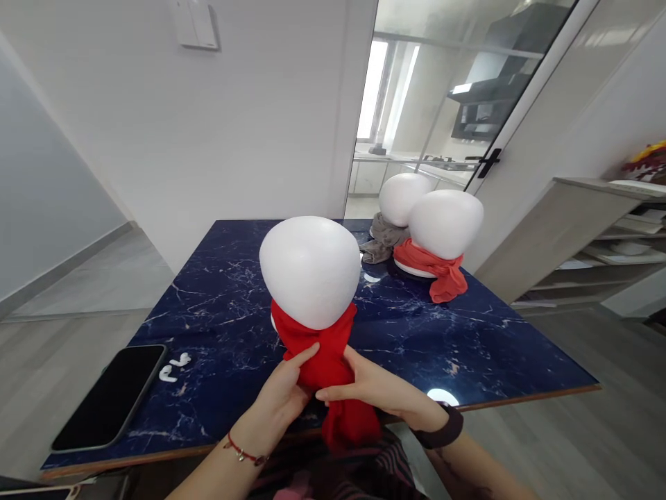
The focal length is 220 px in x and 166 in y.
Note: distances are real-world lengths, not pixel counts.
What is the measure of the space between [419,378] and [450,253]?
348 millimetres

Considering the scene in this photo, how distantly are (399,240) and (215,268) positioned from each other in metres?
0.57

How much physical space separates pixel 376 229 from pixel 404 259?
202 millimetres

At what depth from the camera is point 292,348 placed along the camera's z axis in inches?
13.06

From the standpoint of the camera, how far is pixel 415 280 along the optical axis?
59.7 centimetres

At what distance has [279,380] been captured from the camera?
0.882 feet

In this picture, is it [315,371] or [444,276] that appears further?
[444,276]

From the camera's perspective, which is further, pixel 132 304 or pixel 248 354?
pixel 132 304

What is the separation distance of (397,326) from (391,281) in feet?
0.53

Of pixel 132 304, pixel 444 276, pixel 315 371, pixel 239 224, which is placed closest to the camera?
pixel 315 371

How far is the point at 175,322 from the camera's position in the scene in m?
0.43

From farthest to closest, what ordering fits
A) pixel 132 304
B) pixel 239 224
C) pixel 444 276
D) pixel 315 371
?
1. pixel 132 304
2. pixel 239 224
3. pixel 444 276
4. pixel 315 371

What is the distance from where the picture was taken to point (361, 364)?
11.51 inches

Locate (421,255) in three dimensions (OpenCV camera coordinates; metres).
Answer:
(0.228, 0.018, 0.565)

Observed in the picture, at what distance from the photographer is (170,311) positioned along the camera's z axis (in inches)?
17.83

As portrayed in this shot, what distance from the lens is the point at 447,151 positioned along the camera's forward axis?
2.47 meters

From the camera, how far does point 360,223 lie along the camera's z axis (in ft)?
2.90

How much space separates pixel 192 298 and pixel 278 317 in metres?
0.25

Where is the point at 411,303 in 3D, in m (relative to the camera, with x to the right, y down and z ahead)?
(0.186, 0.168, 0.517)

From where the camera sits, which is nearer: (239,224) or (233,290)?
(233,290)

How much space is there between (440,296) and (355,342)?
0.868 feet

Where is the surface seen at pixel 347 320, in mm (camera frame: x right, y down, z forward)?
(25, 157, 362)

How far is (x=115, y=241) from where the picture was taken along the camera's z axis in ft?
6.10
